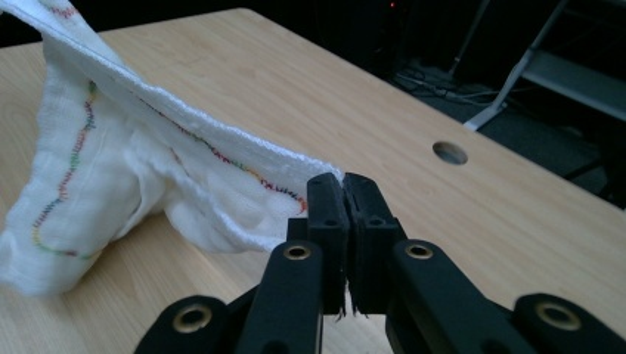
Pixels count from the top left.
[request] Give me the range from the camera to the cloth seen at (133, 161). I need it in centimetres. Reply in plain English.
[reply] Around 21.6 centimeters.
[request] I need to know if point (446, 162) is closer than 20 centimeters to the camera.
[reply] Nope.
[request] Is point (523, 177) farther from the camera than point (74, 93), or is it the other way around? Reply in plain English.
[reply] Point (523, 177) is further away.
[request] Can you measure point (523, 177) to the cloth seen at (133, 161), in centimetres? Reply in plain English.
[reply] 46.0 centimeters
